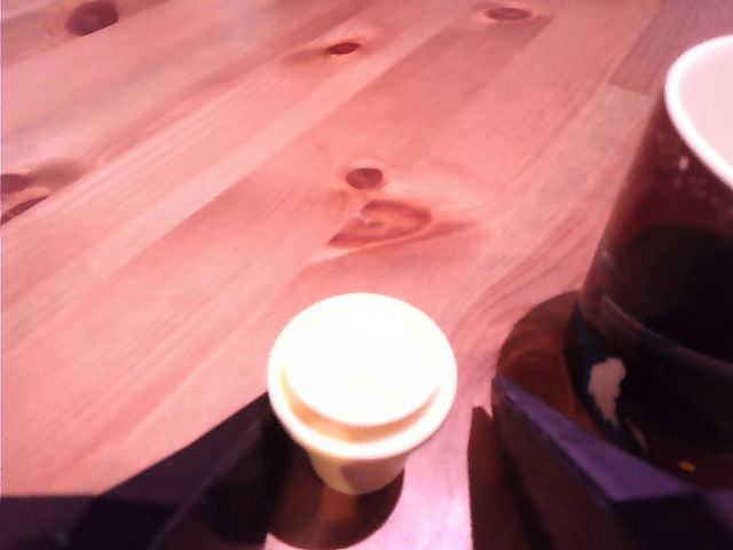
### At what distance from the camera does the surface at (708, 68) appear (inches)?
around 4.3 in

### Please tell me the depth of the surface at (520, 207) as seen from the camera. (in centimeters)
around 19.2 cm

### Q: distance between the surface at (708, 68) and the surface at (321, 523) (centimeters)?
around 12.9 cm

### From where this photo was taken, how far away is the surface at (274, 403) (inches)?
around 3.7 in

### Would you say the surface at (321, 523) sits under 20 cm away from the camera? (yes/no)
yes

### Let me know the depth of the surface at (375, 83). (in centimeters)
around 24.7 cm

